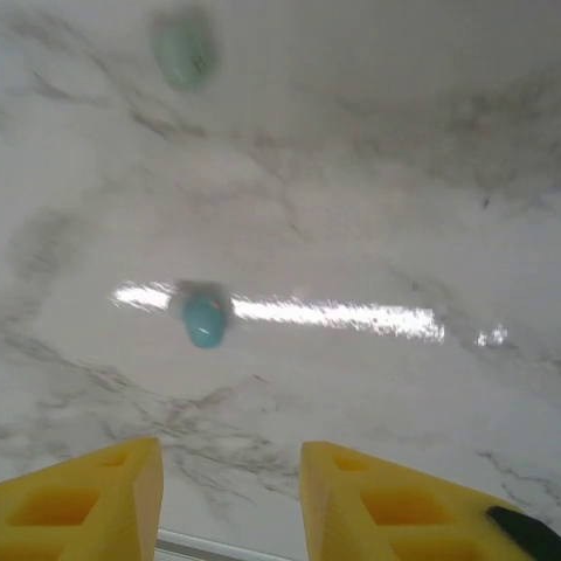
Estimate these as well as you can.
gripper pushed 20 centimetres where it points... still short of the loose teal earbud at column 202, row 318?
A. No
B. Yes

A

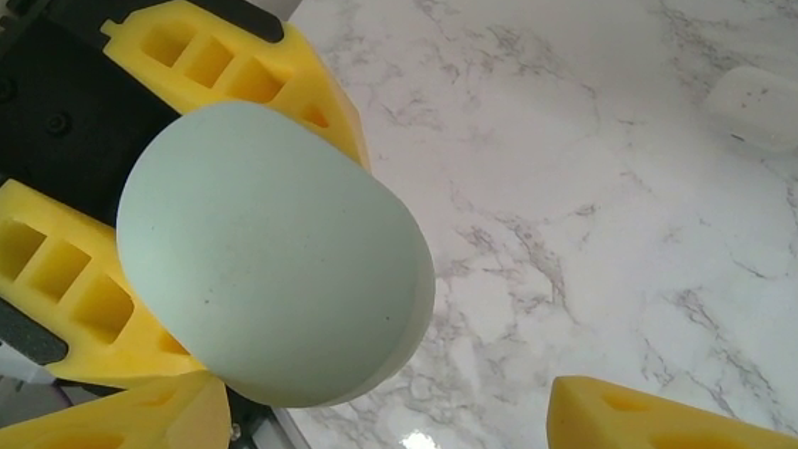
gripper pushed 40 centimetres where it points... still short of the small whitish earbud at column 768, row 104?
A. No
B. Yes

A

